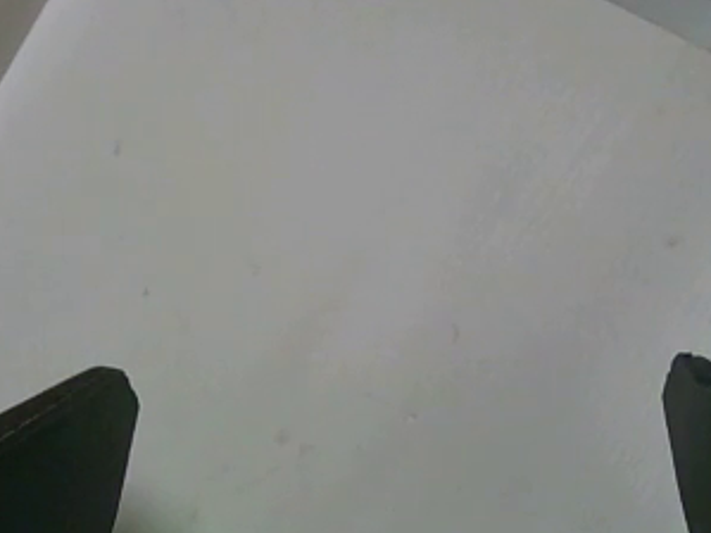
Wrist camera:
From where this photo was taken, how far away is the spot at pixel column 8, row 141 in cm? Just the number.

58.7

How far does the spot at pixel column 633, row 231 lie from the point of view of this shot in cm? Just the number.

32.9

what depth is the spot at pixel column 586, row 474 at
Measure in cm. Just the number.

31.9

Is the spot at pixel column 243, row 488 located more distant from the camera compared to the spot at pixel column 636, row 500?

Yes

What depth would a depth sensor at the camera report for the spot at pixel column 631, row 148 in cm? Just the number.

33.7

